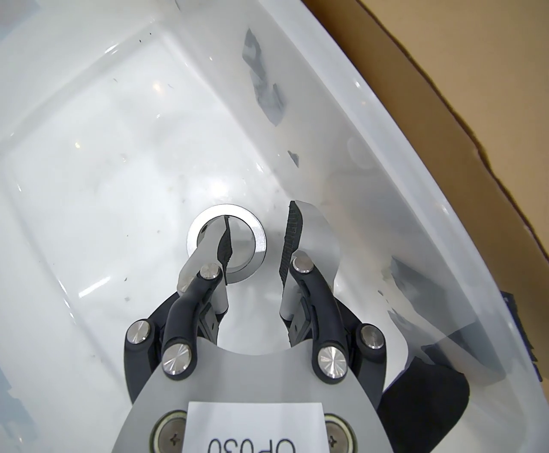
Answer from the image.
A straight line from the surface at (269, 180) to the surface at (231, 200) would be 2.8 cm long.
The range from the camera to the surface at (231, 200) is 13.8 cm.
In camera coordinates, the surface at (319, 216) has a depth of 10.0 cm.
The actual distance between the surface at (413, 353) and the surface at (319, 216) is close to 9.4 cm.
